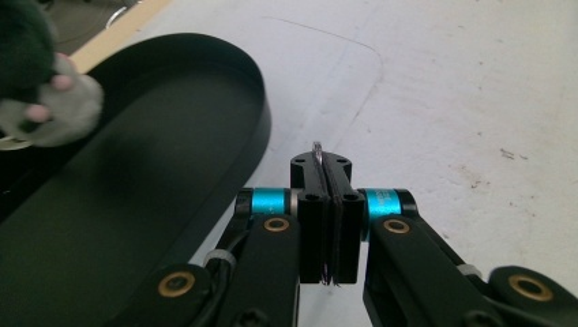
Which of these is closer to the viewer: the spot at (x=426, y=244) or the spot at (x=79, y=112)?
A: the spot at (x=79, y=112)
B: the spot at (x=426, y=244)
B
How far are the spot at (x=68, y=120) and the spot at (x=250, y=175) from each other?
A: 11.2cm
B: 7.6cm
A
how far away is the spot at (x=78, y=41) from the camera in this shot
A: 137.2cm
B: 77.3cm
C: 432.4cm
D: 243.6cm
A
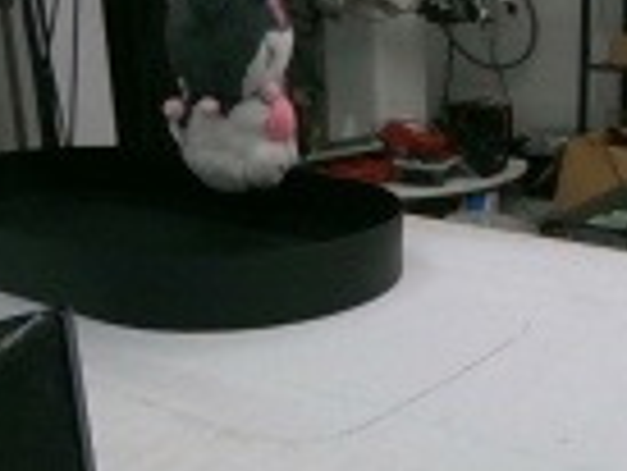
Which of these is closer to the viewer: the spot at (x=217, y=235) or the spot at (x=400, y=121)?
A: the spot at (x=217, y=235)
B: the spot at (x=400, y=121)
A
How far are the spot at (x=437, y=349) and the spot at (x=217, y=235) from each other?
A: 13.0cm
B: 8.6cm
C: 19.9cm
C
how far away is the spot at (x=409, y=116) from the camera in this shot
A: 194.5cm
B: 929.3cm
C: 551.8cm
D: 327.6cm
D
